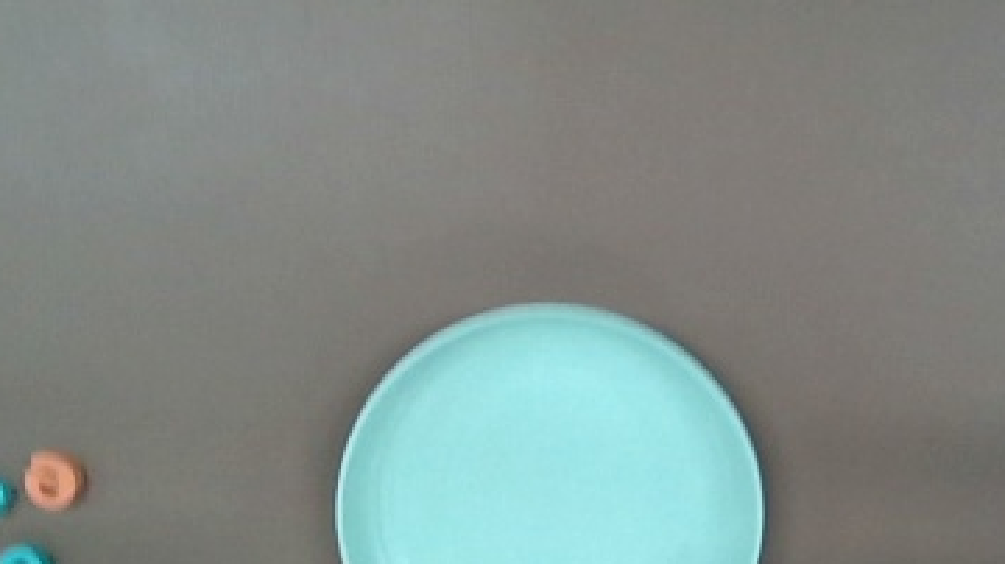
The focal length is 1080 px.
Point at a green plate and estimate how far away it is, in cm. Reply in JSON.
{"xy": [548, 509], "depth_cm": 52.3}
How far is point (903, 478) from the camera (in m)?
0.52
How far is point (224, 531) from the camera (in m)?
0.53
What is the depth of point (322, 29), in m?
0.50
